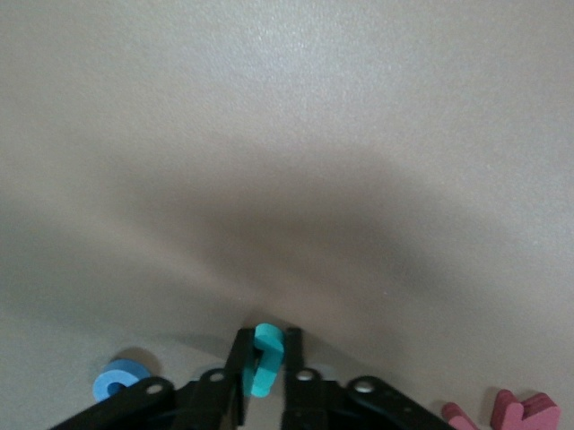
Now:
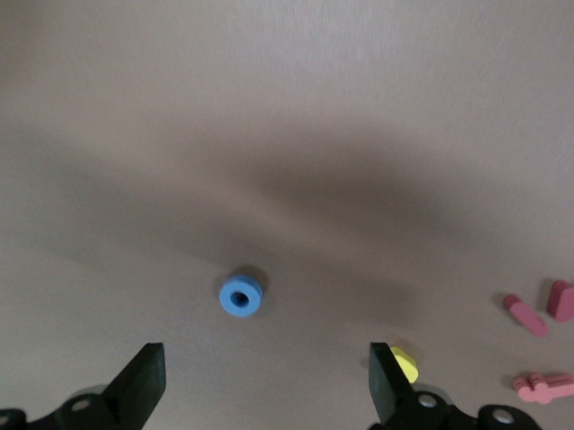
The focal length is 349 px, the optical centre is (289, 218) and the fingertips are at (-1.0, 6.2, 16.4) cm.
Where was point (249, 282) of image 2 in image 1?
[133, 370]
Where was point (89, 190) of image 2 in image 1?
out of view
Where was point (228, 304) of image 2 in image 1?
[103, 396]
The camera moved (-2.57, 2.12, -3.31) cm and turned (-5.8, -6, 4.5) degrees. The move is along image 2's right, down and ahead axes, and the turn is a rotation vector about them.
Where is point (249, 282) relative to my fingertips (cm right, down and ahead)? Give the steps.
In image 1: (133, 370)
Lens distortion: small
With the camera's turn undone = (133, 370) rotated by (5.8, 6, -4.5) degrees = (190, 334)
Parallax in x = 190 − 249 = -59 px
Pixels from centre = 190 − 289 = -99 px
Depth = (focal length × move right − pixels from centre × move ahead) / parallax = (349 × (-2.57) − (-99) × (-3.31)) / (-59) = (-896.93 − 327.69) / (-59) = -1224.62 / (-59) = 20.8 cm
Right of the camera = (x − centre x) × depth / focal length = (249 − 289) × 20.8 / 349 = -2.4 cm
Down from the camera = (y − centre y) × depth / focal length = (282 − 218) × 20.8 / 349 = 3.8 cm
From the fingertips = (right, down, depth) − fingertips = (-2.4, 3.8, 20.8) − (-1.0, 6.2, 16.4) = (-1.4, -2.4, 4.4) cm
Between the fingers? no
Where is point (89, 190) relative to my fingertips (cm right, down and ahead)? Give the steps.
In image 1: out of view, so can't triangulate
Depth by eye ≈ 19.9 cm
Right of the camera ≈ -11.6 cm
Down from the camera ≈ -1.6 cm
From the fingertips = (right, down, depth) − fingertips = (-11.6, -1.6, 19.9) − (-1.0, 6.2, 16.4) = (-10.6, -7.8, 3.5) cm
Between the fingers? no
